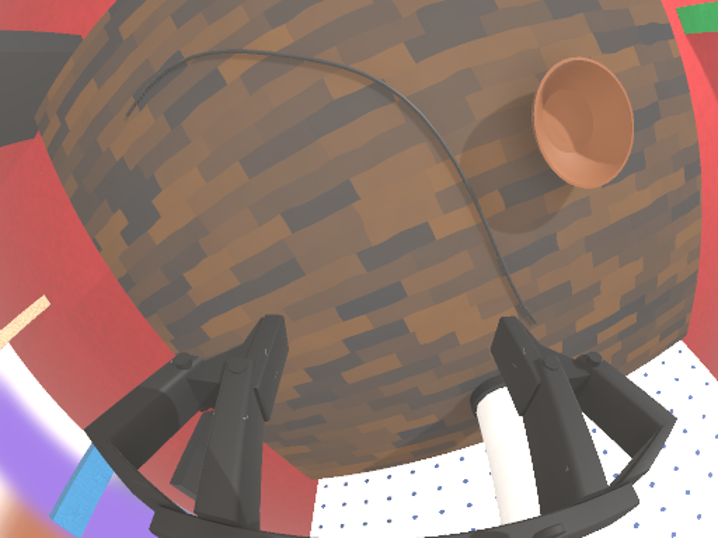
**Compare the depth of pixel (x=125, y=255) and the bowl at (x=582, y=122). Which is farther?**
pixel (x=125, y=255)

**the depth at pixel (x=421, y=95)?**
24.9 cm

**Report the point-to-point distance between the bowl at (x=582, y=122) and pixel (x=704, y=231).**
202.7 cm

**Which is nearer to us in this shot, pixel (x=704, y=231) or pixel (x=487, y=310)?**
pixel (x=487, y=310)

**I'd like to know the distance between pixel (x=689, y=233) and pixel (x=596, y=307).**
20.5 cm

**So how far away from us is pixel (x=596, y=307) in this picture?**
33.6 cm

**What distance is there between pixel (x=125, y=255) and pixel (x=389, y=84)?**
38.1 cm

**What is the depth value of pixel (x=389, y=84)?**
24.6 cm

